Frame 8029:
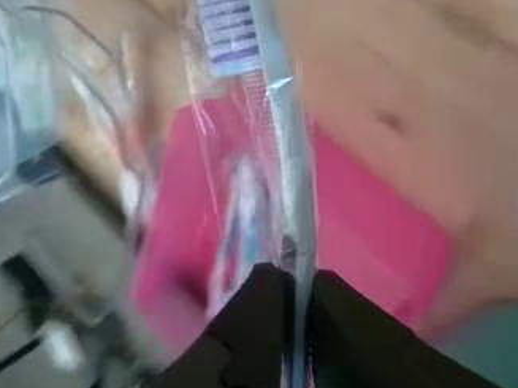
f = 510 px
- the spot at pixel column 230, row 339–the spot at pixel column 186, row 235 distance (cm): 38.1
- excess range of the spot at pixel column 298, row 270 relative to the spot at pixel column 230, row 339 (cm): 2.5
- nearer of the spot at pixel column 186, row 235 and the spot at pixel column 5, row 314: spot at pixel column 186, row 235
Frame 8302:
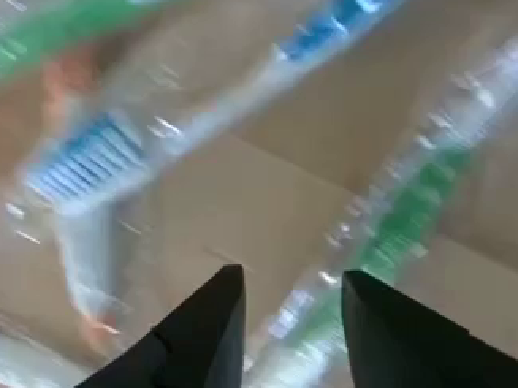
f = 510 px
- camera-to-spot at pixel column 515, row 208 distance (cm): 10.8
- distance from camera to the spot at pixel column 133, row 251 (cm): 13.5
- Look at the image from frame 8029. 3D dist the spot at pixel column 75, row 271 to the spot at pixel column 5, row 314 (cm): 341.1
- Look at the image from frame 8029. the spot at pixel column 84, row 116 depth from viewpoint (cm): 50.9
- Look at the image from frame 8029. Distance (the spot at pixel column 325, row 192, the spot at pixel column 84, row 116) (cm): 28.1
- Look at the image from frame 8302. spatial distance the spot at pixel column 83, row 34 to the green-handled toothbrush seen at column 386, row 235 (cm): 8.1
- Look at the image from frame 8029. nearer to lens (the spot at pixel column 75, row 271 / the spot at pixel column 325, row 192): spot at pixel column 325, row 192
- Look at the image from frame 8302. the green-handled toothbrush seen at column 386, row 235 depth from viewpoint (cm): 11.7
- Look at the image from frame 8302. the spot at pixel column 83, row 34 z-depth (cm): 11.3
